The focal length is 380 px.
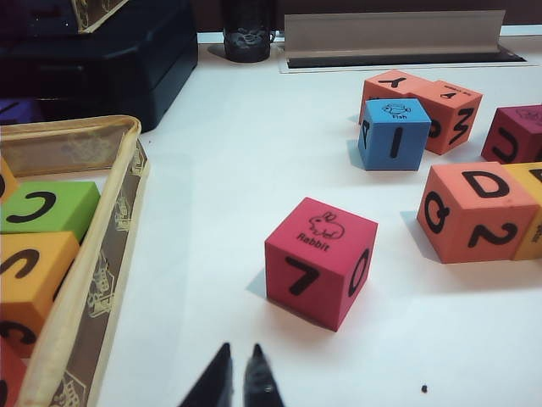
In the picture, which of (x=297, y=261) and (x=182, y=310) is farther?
(x=182, y=310)

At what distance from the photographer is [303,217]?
237 millimetres

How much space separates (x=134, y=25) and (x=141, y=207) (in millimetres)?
246

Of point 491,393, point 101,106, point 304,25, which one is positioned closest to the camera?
point 491,393

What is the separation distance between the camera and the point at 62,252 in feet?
0.702

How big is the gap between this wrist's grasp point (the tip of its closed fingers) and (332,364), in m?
0.137

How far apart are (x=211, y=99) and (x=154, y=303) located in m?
0.322

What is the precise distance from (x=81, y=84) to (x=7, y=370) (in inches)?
11.17

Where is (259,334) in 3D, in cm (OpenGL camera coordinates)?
(-1.1, -7.8, -23.0)

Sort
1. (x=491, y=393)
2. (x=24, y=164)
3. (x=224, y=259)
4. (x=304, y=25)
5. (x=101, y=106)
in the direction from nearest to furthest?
(x=491, y=393) → (x=224, y=259) → (x=24, y=164) → (x=101, y=106) → (x=304, y=25)

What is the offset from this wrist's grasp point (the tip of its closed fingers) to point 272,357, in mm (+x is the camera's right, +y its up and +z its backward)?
(6, -49, -124)

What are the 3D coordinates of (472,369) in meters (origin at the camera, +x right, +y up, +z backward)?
(0.107, -0.091, -0.212)

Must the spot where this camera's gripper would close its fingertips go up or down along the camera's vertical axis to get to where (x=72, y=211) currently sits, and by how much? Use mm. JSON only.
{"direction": "up", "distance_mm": 34}

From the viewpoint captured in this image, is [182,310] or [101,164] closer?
[182,310]

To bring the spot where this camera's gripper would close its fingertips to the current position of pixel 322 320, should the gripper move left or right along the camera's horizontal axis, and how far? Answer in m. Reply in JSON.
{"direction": "right", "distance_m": 0.036}

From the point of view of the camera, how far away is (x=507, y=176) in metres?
0.268

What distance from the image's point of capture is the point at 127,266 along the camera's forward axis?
0.892ft

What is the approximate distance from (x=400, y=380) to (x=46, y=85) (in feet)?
1.311

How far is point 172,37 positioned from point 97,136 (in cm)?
19.5

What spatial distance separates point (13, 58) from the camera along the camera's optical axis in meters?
0.367

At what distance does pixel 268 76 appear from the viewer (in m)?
0.563

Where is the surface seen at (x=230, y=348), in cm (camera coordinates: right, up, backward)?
(-2.8, -8.3, -22.4)

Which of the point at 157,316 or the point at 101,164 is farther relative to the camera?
the point at 101,164

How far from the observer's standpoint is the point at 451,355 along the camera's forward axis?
0.718 ft

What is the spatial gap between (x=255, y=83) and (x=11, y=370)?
449mm

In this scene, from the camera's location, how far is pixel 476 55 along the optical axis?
2.057 feet

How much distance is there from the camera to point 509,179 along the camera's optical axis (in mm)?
266
